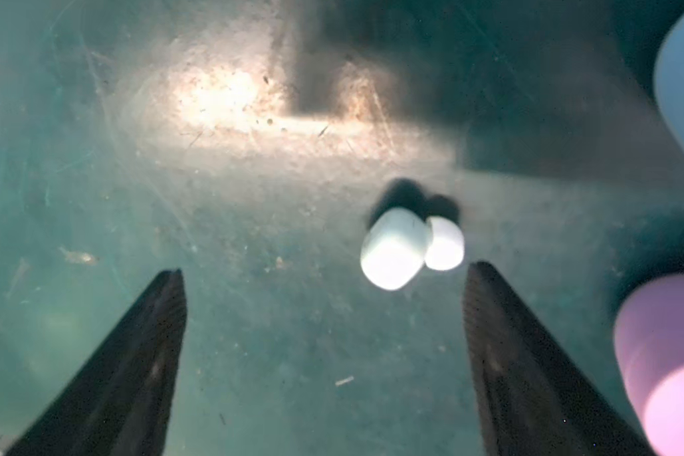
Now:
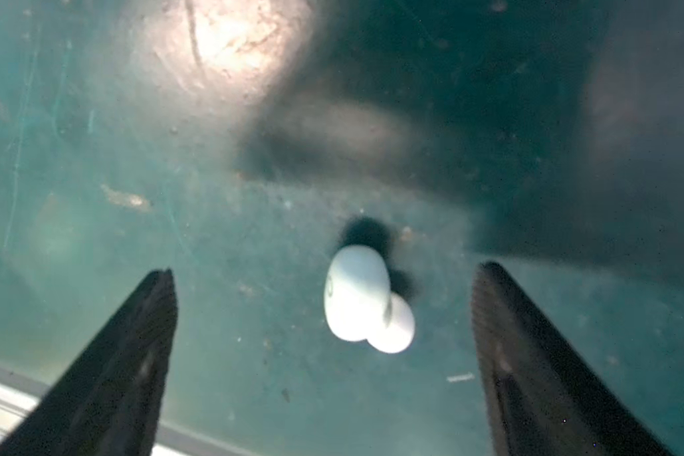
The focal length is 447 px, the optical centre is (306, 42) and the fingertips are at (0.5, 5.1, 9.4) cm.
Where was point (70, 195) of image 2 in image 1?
[37, 259]
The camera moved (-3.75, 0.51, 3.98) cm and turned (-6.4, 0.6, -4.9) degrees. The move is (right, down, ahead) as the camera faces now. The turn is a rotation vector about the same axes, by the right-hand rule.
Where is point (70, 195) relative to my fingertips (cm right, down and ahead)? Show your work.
Match in image 1: (37, 259)
Lens distortion: small
Corrected for the turn = (37, 259) rotated by (6.4, -0.6, 4.9) degrees = (28, 179)
Shift in x = 28 − 70 = -42 px
Pixels from centre = 28 − 306 = -278 px
Depth = (focal length × move right − pixels from centre × move ahead) ÷ shift = (447 × (-3.75) − (-278) × 3.98) ÷ (-42) = (-1676.25 − (-1106.44)) ÷ (-42) = -569.81 ÷ (-42) = 13.6 cm
Right of the camera ≈ -7.2 cm
Down from the camera ≈ 4.4 cm
From the fingertips = (right, down, depth) − fingertips = (-7.2, 4.4, 13.6) − (0.5, 5.1, 9.4) = (-7.7, -0.7, 4.2) cm
Between the fingers? no
